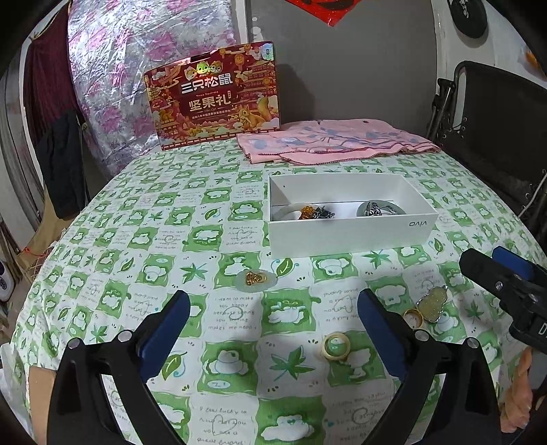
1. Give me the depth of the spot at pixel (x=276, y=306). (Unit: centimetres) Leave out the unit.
16.8
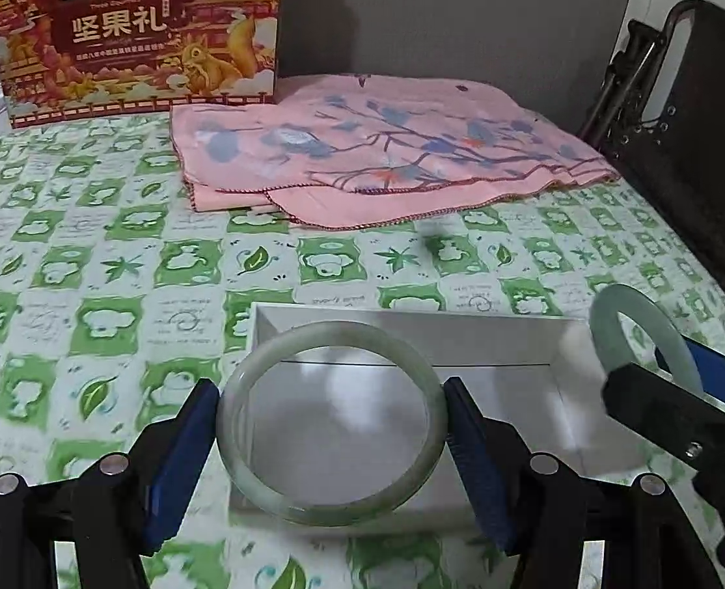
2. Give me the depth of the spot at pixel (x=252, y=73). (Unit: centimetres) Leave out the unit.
41.1
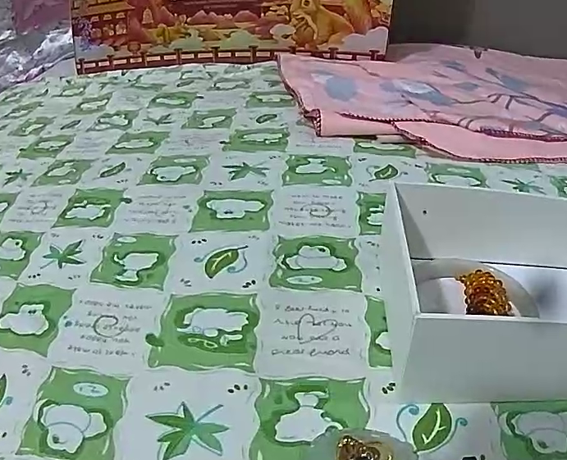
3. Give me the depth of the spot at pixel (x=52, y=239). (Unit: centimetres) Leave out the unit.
28.0
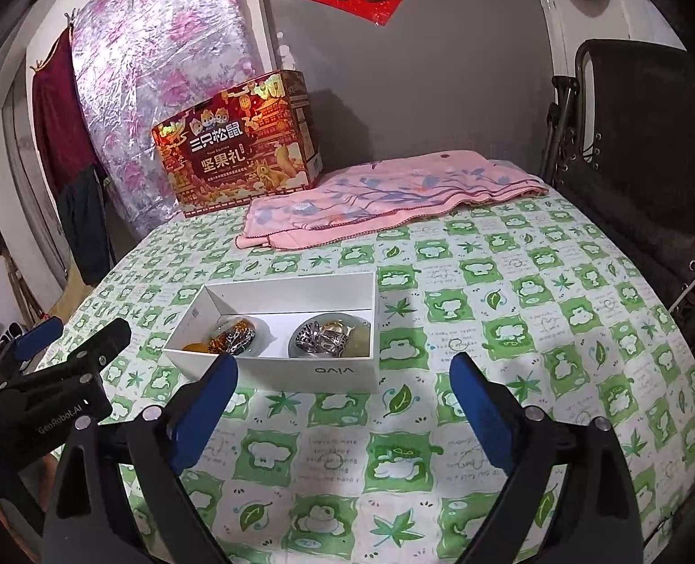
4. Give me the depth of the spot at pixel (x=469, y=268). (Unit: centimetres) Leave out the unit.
28.6
